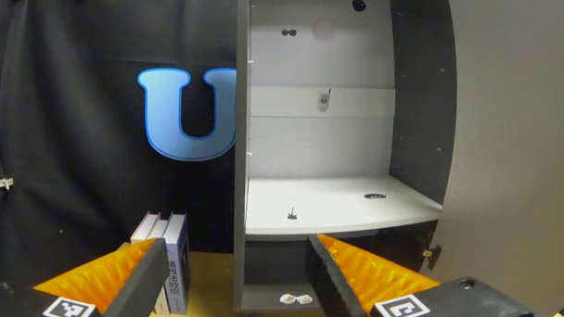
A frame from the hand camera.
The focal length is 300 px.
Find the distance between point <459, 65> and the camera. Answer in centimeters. 40.4 centimeters.
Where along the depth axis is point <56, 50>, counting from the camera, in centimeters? 64.1 centimeters.
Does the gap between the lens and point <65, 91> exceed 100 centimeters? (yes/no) No.
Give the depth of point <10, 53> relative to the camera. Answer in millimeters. 567 millimeters.
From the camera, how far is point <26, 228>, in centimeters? 74.5 centimeters.
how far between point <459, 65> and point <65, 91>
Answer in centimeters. 98.4 centimeters.
